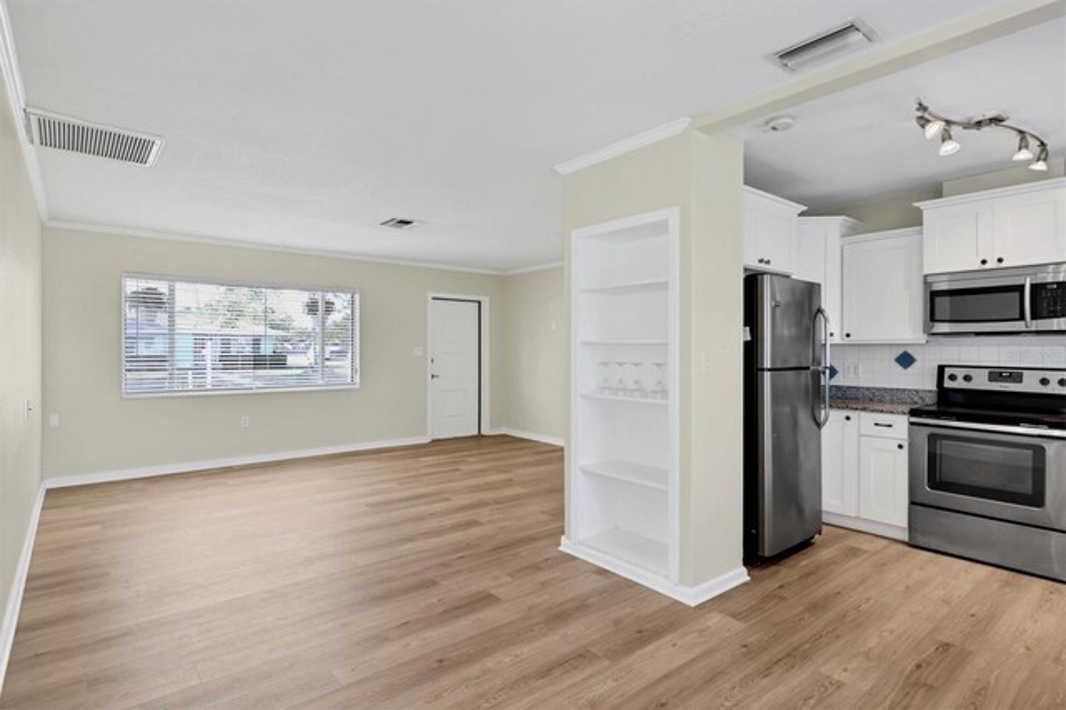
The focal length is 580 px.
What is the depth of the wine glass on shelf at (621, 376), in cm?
367.9
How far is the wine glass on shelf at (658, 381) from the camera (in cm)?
347.9
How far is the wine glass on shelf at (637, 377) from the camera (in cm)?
360.4
